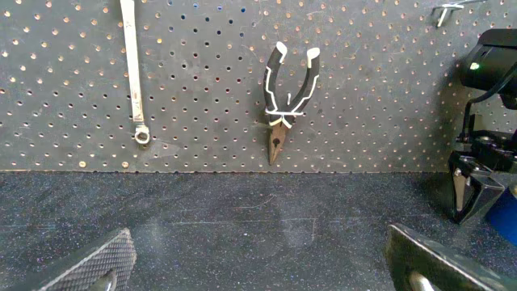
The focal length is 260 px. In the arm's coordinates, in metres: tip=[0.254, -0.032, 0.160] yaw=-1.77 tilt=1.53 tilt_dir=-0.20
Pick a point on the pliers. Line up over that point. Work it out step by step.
Pliers: pixel (283, 114)
Spot straight below the gripper: below the picture
Gap right in the picture ≈ 0.026 m
Gap up in the picture ≈ 0.221 m
Picture right, in the arm's axes = (cos(yaw), sin(yaw)) = (cos(-1.77), sin(-1.77)) = (-0.198, -0.980)
Picture up, in the arm's axes = (-sin(yaw), cos(yaw)) = (0.980, -0.198)
Move = gap right × picture right + gap up × picture up = 0.026 × (-0.198, -0.980) + 0.221 × (0.980, -0.198) = (0.211, -0.069) m
Goal = tip + move = (0.254, -0.032) + (0.211, -0.069) = (0.465, -0.101) m
Distance to move = √(0.211² + (-0.069)²) = 0.222 m
Already lined up (within 0.02 m)? 0.222 ≥ 0.02, so no
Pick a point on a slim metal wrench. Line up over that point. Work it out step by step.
Slim metal wrench: pixel (142, 137)
Spot straight below the gripper: below the picture
Gap right in the picture ≈ -0.145 m
Gap up in the picture ≈ 0.219 m
Picture right, in the arm's axes = (cos(yaw), sin(yaw)) = (cos(-1.77), sin(-1.77)) = (-0.198, -0.980)
Picture up, in the arm's axes = (-sin(yaw), cos(yaw)) = (0.980, -0.198)
Move = gap right × picture right + gap up × picture up = -0.145 × (-0.198, -0.980) + 0.219 × (0.980, -0.198) = (0.243, 0.099) m
Goal = tip + move = (0.254, -0.032) + (0.243, 0.099) = (0.497, 0.067) m
Distance to move = √(0.243² + 0.099²) = 0.262 m
Already lined up (within 0.02 m)? 0.262 ≥ 0.02, so no
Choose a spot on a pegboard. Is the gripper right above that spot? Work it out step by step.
Pegboard: pixel (380, 124)
Spot straight below the gripper: below the picture
Gap right in the picture ≈ 0.172 m
Gap up in the picture ≈ 0.288 m
Picture right, in the arm's axes = (cos(yaw), sin(yaw)) = (cos(-1.77), sin(-1.77)) = (-0.198, -0.980)
Picture up, in the arm's axes = (-sin(yaw), cos(yaw)) = (0.980, -0.198)
Move = gap right × picture right + gap up × picture up = 0.172 × (-0.198, -0.980) + 0.288 × (0.980, -0.198) = (0.248, -0.226) m
Goal = tip + move = (0.254, -0.032) + (0.248, -0.226) = (0.502, -0.258) m
Distance to move = √(0.248² + (-0.226)²) = 0.336 m
Lined up (within 0.02 m)? 0.336 ≥ 0.02, so no
